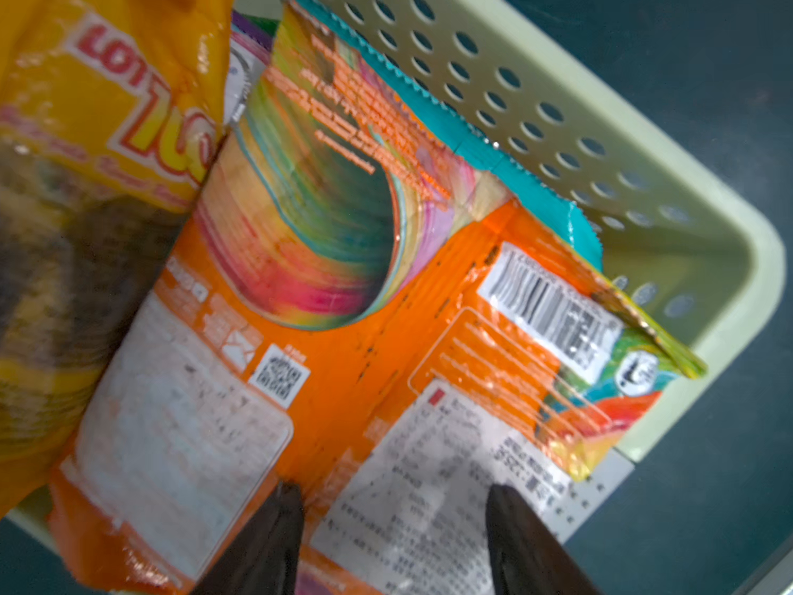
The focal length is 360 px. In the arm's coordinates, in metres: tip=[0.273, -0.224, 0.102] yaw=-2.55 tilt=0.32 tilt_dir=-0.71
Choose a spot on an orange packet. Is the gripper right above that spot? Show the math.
Orange packet: pixel (358, 381)
Going straight down, the gripper lands at: (396, 494)
Offset right in the image ≈ -0.011 m
Offset up in the image ≈ 0.028 m
Image right, in the arm's axes = (cos(yaw), sin(yaw)) = (cos(-2.55), sin(-2.55)) = (-0.830, -0.558)
Image up, in the arm's axes = (-sin(yaw), cos(yaw)) = (0.558, -0.830)
Move = offset right × image right + offset up × image up = -0.011 × (-0.830, -0.558) + 0.028 × (0.558, -0.830) = (0.025, -0.017) m
Target = tip + move = (0.273, -0.224) + (0.025, -0.017) = (0.298, -0.241) m
Distance to move = √(0.025² + (-0.017)²) = 0.030 m
Lined up (within 0.02 m)? 0.030 ≥ 0.02, so no
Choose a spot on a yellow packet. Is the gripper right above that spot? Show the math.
Yellow packet: pixel (28, 243)
Going straight down, the gripper lands at: (396, 494)
Offset right in the image ≈ -0.085 m
Offset up in the image ≈ 0.065 m
Image right, in the arm's axes = (cos(yaw), sin(yaw)) = (cos(-2.55), sin(-2.55)) = (-0.830, -0.558)
Image up, in the arm's axes = (-sin(yaw), cos(yaw)) = (0.558, -0.830)
Move = offset right × image right + offset up × image up = -0.085 × (-0.830, -0.558) + 0.065 × (0.558, -0.830) = (0.107, -0.007) m
Target = tip + move = (0.273, -0.224) + (0.107, -0.007) = (0.380, -0.231) m
Distance to move = √(0.107² + (-0.007)²) = 0.107 m
Lined up (within 0.02 m)? 0.107 ≥ 0.02, so no
